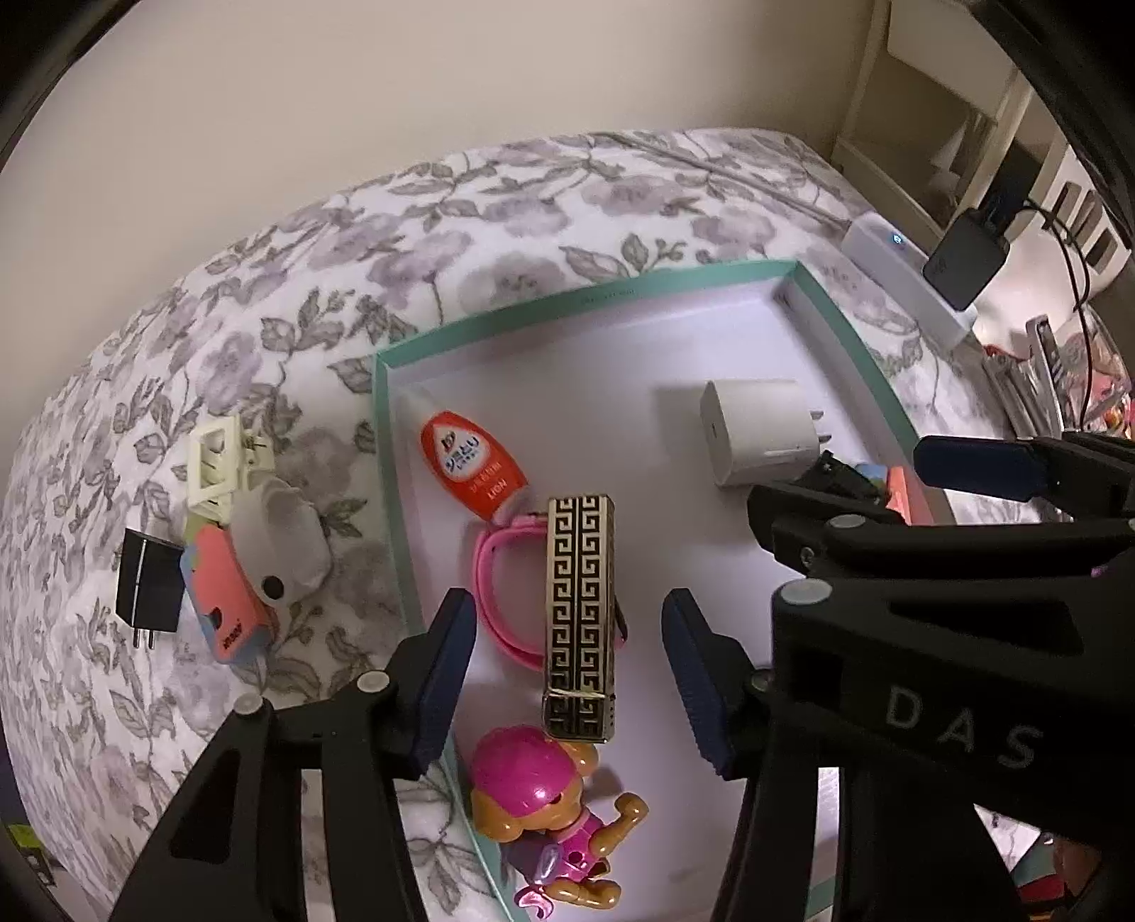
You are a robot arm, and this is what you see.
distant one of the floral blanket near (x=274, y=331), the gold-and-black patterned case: The floral blanket
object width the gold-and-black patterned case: 2 cm
